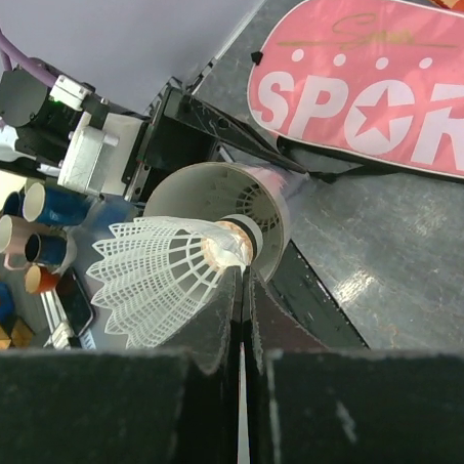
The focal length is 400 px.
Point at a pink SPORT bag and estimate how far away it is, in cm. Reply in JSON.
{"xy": [379, 82], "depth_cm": 54.4}
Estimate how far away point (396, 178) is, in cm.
52.4
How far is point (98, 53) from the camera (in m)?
0.717
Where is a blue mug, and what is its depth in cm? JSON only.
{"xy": [47, 205], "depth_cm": 80.7}
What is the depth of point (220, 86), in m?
0.745
